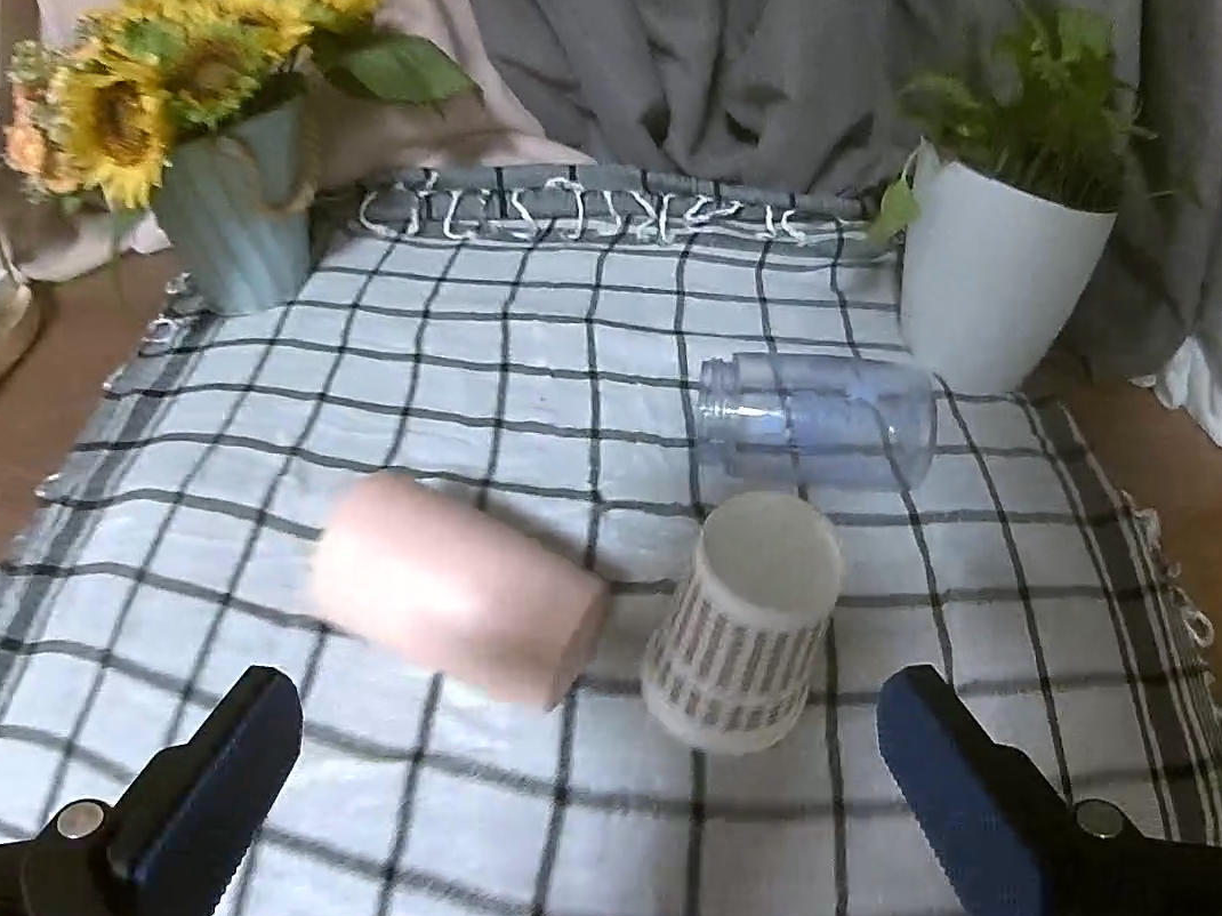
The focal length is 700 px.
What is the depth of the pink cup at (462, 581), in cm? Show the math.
True size ≈ 6.5 cm
Endpoints: (422, 667), (493, 518)
Size in pixels = √((493 − 422)² + (667 − 518)²) = 165 px
Distance = focal length × true size / size in pixels = 700 × 6.5 / 165 = 27.6 cm
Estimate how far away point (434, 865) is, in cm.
23.2
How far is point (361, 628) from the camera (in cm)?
26.9
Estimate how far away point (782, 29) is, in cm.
40.0
